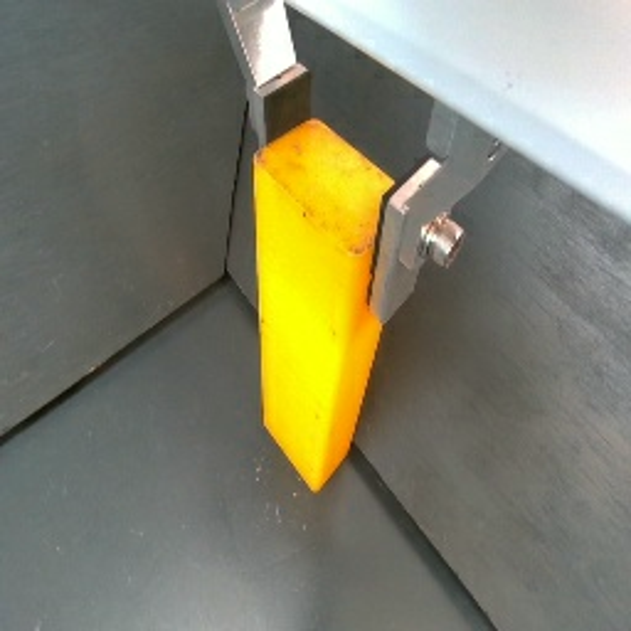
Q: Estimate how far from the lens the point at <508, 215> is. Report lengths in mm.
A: 205 mm
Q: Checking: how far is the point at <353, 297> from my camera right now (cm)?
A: 13.2 cm
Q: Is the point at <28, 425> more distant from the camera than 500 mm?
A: No
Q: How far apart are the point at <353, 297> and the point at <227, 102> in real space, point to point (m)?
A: 0.213 m
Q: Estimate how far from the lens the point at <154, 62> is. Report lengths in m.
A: 0.263 m
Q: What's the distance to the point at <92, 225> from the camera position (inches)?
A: 9.8 in
